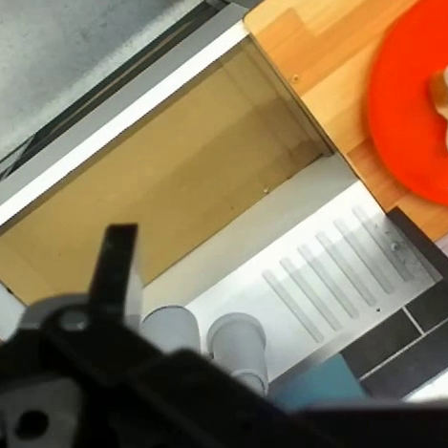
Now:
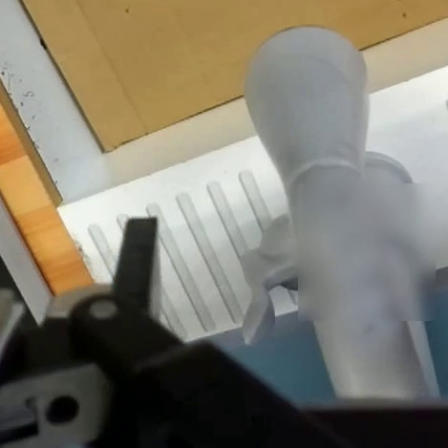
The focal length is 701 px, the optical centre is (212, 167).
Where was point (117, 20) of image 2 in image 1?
[54, 262]
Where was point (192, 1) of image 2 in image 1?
[99, 237]
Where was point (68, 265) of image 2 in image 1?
hidden
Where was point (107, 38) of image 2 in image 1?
[50, 275]
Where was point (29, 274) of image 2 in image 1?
out of view
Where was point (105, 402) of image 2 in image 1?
on the gripper
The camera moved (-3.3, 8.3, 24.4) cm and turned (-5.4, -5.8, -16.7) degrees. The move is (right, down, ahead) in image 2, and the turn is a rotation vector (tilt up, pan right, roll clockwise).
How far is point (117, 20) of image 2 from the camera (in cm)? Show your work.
Match in image 1: (54, 262)
Lens distortion: small
With the camera's turn undone = (54, 262) rotated by (5.4, 5.8, 16.7) degrees = (116, 157)
Shift in y = 157 − 20 = 137 px
Pixels from centre = 157 − 167 = -10 px
Depth = (focal length × move down − pixels from centre × move ahead) ÷ shift = (701 × 8.3 − (-10) × 24.4) ÷ 137 = (5818.3 − (-244)) ÷ 137 = 6062.3 ÷ 137 = 44.3 cm
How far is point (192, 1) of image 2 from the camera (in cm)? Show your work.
Match in image 1: (99, 237)
Lens distortion: small
With the camera's turn undone = (99, 237) rotated by (5.4, 5.8, 16.7) degrees = (165, 146)
Shift in y = 146 − 1 = 145 px
Pixels from centre = 146 − 167 = -21 px
Depth = (focal length × move down − pixels from centre × move ahead) ÷ shift = (701 × 8.3 − (-21) × 24.4) ÷ 145 = (5818.3 − (-512.4)) ÷ 145 = 6330.7 ÷ 145 = 43.7 cm
